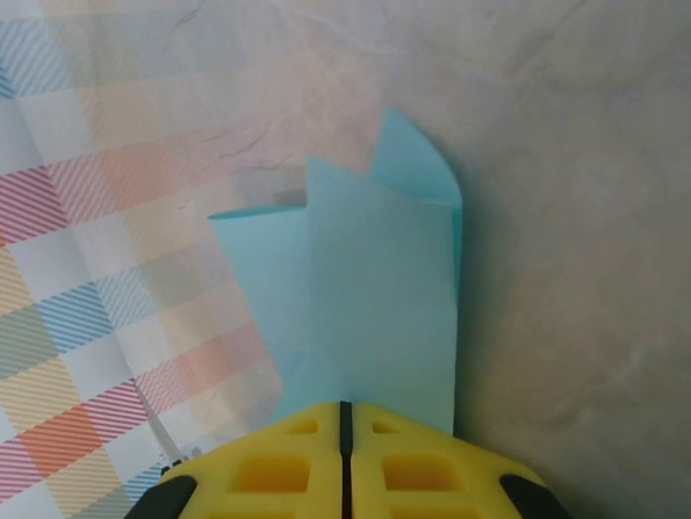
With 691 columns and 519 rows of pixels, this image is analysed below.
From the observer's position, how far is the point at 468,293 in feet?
0.212

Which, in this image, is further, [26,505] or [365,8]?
[26,505]

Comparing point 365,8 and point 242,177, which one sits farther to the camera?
point 242,177

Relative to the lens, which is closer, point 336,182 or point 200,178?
point 336,182

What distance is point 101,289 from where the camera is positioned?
22.38 inches

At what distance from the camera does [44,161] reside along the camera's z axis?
52.8cm

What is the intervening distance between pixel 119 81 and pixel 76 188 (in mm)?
267

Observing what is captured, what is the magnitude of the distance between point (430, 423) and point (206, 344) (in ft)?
0.496

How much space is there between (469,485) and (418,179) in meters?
0.041

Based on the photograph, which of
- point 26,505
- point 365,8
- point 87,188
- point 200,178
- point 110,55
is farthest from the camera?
point 26,505

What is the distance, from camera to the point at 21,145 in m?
0.581

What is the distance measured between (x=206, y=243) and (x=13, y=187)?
1.924 ft

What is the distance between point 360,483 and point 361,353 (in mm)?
29

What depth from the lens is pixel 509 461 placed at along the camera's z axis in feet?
0.215

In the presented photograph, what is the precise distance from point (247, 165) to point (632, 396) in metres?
0.085

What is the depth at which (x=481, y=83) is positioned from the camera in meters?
0.051

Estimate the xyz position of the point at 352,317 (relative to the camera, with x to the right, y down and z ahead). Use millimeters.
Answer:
(1, 11, 86)

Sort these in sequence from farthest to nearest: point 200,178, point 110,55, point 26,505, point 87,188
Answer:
point 26,505, point 87,188, point 110,55, point 200,178

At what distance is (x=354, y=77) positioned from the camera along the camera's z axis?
0.066m

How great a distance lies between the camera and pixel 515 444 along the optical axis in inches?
2.71

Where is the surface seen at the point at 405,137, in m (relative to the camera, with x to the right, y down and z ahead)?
(0.008, -0.017, 0.062)

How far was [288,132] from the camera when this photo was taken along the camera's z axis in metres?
0.086

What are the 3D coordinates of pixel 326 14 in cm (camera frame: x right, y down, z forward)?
(-0.3, -3.6, 6.6)
